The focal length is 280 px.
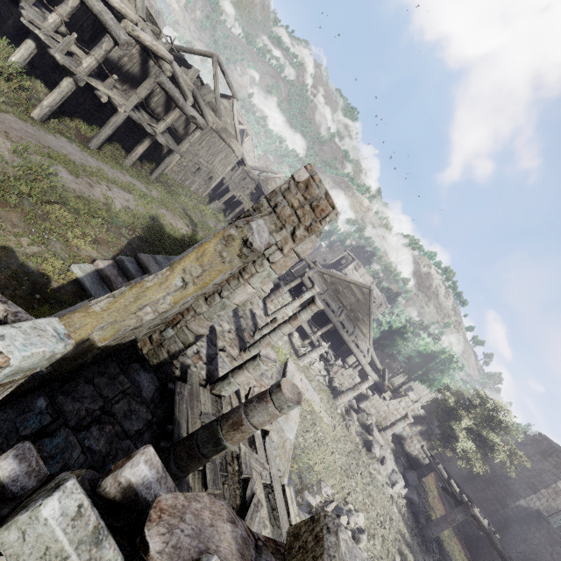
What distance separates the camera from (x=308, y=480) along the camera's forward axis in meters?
10.8

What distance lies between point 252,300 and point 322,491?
9.09m

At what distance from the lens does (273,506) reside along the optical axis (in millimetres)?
6973

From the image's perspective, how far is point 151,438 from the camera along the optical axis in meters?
5.83

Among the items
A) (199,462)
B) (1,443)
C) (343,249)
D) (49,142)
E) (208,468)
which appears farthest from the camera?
(343,249)

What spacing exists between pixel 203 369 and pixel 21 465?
23.7ft

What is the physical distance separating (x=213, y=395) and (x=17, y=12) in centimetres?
1662

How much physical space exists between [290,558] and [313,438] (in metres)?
13.1

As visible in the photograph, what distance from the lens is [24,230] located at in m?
7.48

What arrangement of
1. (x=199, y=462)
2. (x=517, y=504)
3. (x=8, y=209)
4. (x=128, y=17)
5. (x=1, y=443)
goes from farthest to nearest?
(x=517, y=504)
(x=128, y=17)
(x=8, y=209)
(x=199, y=462)
(x=1, y=443)

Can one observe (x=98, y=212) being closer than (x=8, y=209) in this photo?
No

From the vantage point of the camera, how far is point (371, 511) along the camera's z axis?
12883mm

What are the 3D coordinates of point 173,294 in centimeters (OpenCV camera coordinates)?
(-203, 28, 535)

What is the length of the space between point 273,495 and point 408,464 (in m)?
17.3

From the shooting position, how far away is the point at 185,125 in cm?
1945

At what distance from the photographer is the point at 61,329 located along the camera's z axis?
2.29 meters

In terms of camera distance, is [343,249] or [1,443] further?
[343,249]

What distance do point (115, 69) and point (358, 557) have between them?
18957 mm

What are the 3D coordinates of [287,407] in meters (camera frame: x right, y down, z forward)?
(0.10, 2.00, 4.43)

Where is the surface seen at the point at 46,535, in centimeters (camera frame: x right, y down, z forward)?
(-108, 117, 129)

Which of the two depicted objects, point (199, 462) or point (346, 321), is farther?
point (346, 321)

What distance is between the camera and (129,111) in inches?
524

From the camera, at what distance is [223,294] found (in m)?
6.58
